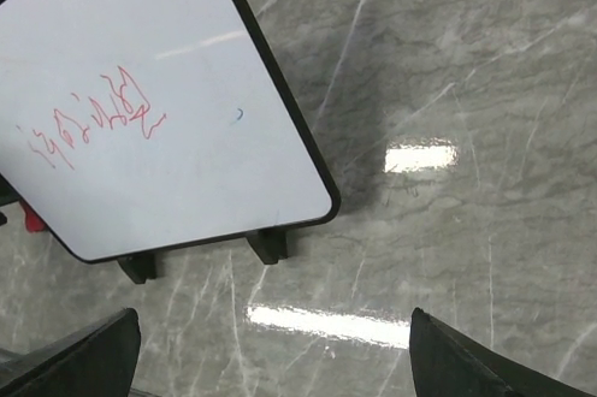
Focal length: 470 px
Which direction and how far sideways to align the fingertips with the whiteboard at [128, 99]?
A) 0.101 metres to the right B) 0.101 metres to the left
B
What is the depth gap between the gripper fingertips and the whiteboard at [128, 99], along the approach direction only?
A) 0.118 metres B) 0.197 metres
B
